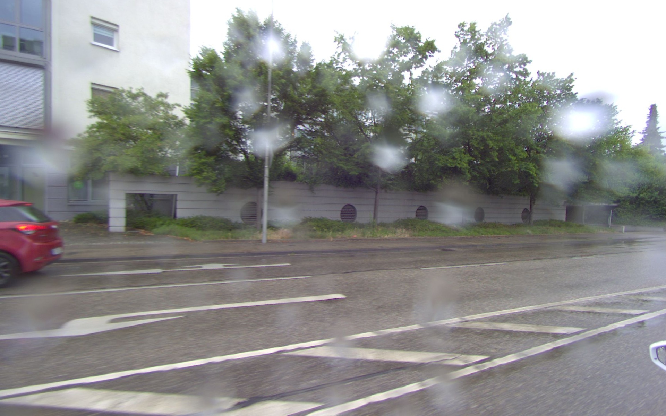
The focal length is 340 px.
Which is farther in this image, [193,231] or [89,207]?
[89,207]

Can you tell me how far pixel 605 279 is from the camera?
299 inches

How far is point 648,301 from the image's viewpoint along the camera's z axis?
19.2 ft

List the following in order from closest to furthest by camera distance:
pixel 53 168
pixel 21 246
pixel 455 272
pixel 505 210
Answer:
pixel 21 246 → pixel 455 272 → pixel 53 168 → pixel 505 210

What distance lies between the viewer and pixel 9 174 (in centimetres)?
1494

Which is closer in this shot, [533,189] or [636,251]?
[636,251]

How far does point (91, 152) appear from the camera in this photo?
1214 centimetres

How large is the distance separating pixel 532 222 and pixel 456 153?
31.9 ft

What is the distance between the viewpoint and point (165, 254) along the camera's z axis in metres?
9.06

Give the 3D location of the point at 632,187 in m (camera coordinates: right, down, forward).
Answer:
(24.83, -1.84, 28.51)

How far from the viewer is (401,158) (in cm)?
1895

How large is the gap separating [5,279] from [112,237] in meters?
5.25

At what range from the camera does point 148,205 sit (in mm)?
14819

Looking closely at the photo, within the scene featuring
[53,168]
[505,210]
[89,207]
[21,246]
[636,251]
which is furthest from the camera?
[505,210]

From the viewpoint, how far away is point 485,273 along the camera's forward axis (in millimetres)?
7987

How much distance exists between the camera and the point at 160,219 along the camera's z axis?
42.2 feet

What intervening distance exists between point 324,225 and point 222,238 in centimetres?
453

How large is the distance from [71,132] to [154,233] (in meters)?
6.48

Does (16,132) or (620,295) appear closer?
(620,295)

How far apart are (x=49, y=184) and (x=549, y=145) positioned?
2415 centimetres

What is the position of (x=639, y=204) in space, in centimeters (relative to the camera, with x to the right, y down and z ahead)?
(2532, -49, 2841)

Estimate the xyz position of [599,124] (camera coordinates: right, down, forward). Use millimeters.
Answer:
(16109, -5022, 20819)

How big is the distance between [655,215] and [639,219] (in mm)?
1202
